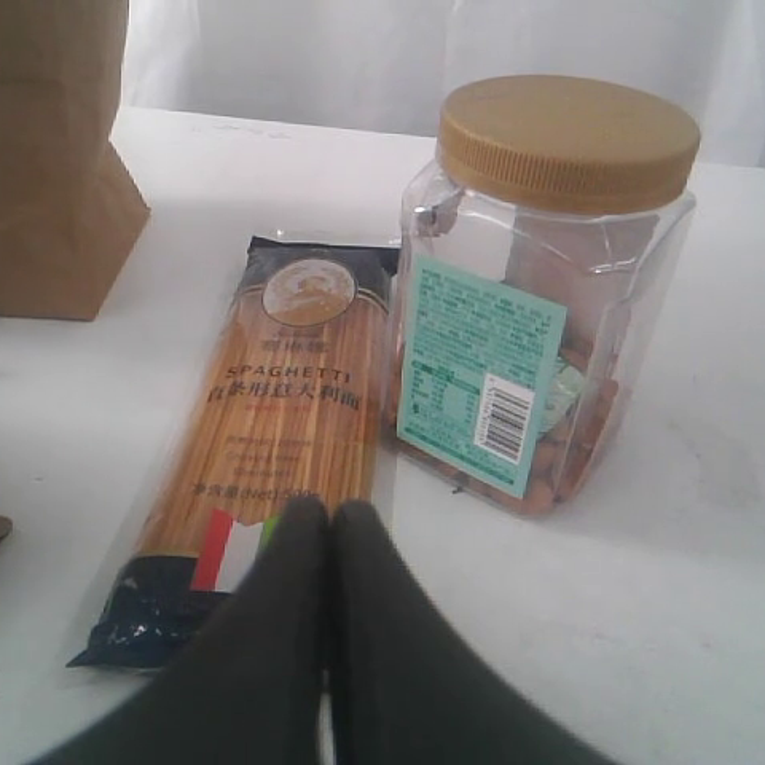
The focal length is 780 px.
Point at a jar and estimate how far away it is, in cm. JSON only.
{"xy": [547, 215], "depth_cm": 27.1}
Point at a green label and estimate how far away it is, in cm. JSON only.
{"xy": [483, 338], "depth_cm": 30.9}
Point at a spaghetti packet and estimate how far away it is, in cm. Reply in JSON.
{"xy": [286, 418], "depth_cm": 35.1}
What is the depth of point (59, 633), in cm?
29.2
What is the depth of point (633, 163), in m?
0.259
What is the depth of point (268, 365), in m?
0.380
